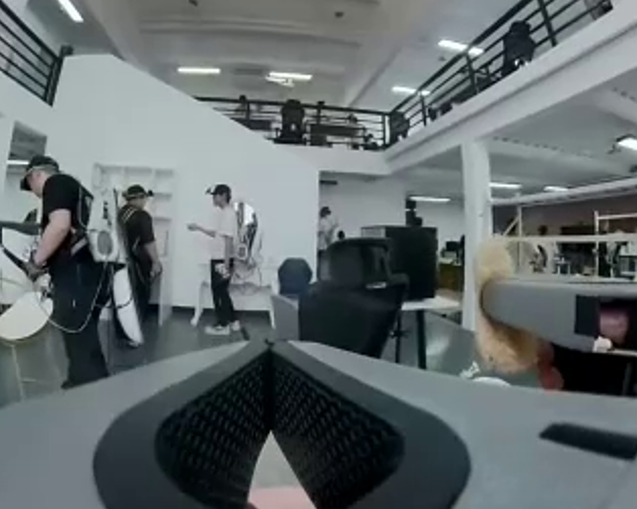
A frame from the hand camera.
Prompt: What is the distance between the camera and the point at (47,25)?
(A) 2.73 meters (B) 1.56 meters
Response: (A) 2.73 meters

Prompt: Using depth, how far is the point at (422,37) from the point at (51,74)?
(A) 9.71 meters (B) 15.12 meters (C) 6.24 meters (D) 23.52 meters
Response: (C) 6.24 meters

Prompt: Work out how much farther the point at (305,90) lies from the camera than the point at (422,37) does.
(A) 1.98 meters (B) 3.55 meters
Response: (A) 1.98 meters

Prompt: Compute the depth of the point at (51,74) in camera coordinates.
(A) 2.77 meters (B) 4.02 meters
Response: (A) 2.77 meters

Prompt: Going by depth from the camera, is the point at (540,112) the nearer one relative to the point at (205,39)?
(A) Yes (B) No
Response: (A) Yes

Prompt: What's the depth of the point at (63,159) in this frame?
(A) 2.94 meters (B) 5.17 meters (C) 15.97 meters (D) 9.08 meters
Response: (A) 2.94 meters

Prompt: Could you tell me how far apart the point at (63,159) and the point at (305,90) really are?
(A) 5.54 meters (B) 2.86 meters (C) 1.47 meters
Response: (A) 5.54 meters

